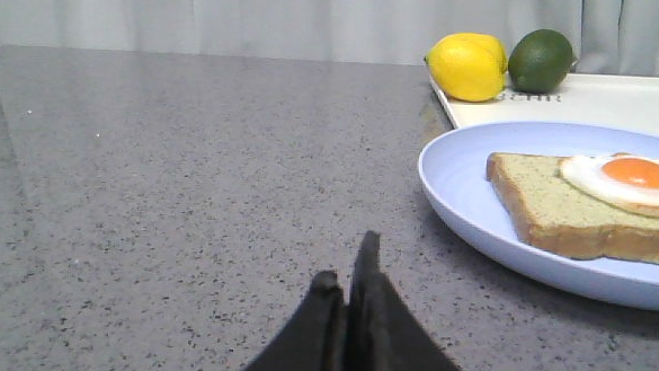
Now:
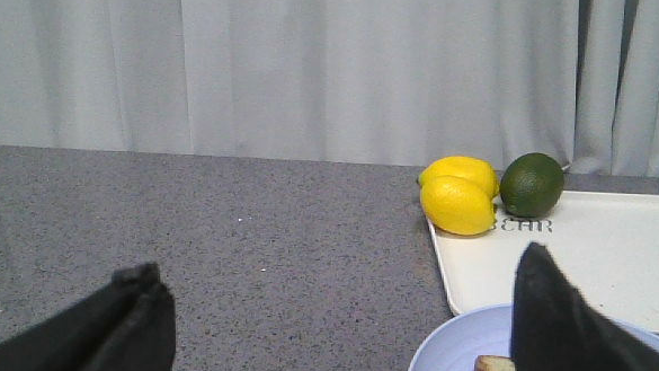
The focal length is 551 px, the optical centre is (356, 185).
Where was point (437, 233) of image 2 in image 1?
[446, 102]
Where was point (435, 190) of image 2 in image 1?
[445, 51]
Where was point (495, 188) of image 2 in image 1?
[503, 62]
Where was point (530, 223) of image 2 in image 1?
[538, 97]
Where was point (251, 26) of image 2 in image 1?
out of view
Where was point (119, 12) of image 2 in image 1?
out of view
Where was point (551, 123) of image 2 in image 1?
[558, 17]
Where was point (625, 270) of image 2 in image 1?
[636, 123]
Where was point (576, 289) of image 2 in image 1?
on the gripper
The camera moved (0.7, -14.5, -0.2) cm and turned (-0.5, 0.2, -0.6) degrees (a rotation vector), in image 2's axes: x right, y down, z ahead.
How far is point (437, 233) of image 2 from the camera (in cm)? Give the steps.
In image 1: (446, 102)
Lens distortion: small
Corrected for the turn = (446, 102) rotated by (0.5, -0.2, 0.6) degrees = (445, 98)
Shift in y = 98 − 233 = -135 px
Pixels from centre = 98 − 185 = -87 px
Depth = (focal length × move down − pixels from centre × move ahead) ÷ shift = (551 × (-14.5) − (-87) × (-0.2)) ÷ (-135) = (-7989.5 − 17.4) ÷ (-135) = -8006.9 ÷ (-135) = 59.3 cm
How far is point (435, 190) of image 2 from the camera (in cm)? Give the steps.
In image 1: (445, 51)
Lens distortion: small
Corrected for the turn = (445, 51) rotated by (0.5, -0.2, 0.6) degrees = (445, 47)
Shift in y = 47 − 190 = -143 px
Pixels from centre = 47 − 185 = -138 px
Depth = (focal length × move down − pixels from centre × move ahead) ÷ shift = (551 × (-14.5) − (-138) × (-0.2)) ÷ (-143) = (-7989.5 − 27.6) ÷ (-143) = -8017.1 ÷ (-143) = 56.1 cm
